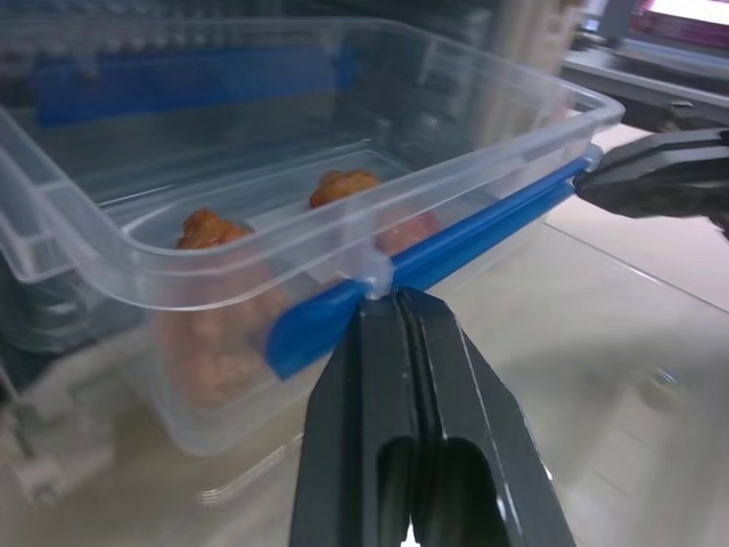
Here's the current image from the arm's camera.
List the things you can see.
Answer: I can see a clear plastic container, blue clips on its sides, brownish food-like pieces, dark gripper fingers and a pale, shiny surface.
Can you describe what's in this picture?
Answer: My dark gripper is at the blue clip on the side of a clear plastic container that has brownish pieces of what looks like food in it, above a pale, shiny surface.
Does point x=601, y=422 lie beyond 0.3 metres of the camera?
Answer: no
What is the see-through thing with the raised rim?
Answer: It's a clear plastic container without its lid on.
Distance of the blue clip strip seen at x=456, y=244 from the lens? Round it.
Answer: 0.13 metres
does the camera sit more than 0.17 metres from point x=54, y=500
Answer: no
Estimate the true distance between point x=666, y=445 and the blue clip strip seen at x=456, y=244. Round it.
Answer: 0.13 metres
